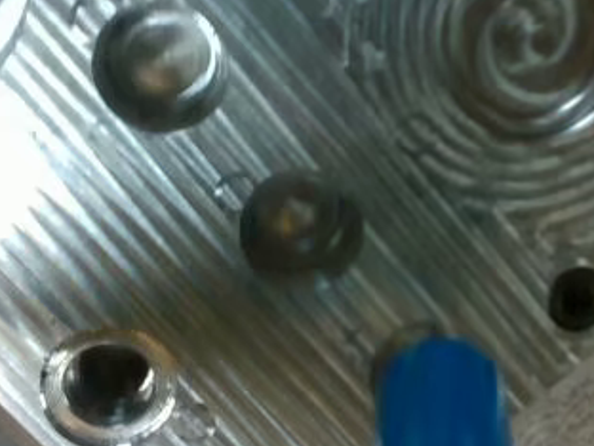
Subtracting the depth of the spot at pixel column 396, row 424 from that of the spot at pixel column 558, row 256 gives 4.8 cm.
Seen from the camera, the spot at pixel column 111, row 321 lies at a depth of 17.3 cm.
The estimated depth of the spot at pixel column 551, row 124 from the camera is 17.4 cm.
The range from the camera to the spot at pixel column 284, row 48 is 16.8 cm.
By my estimate, the spot at pixel column 497, row 75 is 17.2 cm from the camera.
